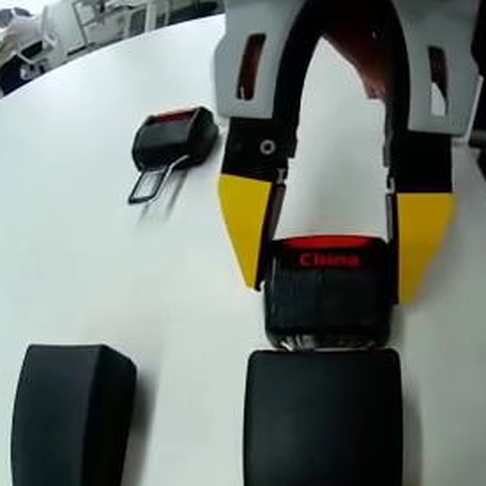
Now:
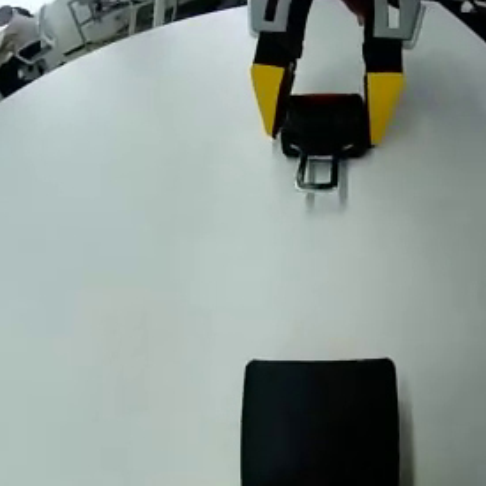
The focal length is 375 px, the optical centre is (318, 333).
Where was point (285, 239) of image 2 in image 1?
[113, 244]
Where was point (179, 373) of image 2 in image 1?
[20, 353]
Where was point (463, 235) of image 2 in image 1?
hidden
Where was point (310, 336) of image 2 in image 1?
[103, 327]
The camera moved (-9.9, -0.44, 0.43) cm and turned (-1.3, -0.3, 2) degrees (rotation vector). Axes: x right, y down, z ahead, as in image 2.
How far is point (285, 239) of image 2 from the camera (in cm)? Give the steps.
Same point in image 1: (113, 244)
Lens distortion: too large to triangulate
Depth by eye ~ 17.7 cm
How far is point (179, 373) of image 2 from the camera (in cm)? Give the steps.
Same point in image 1: (20, 353)
Lens distortion: too large to triangulate
Depth by eye ~ 15.0 cm
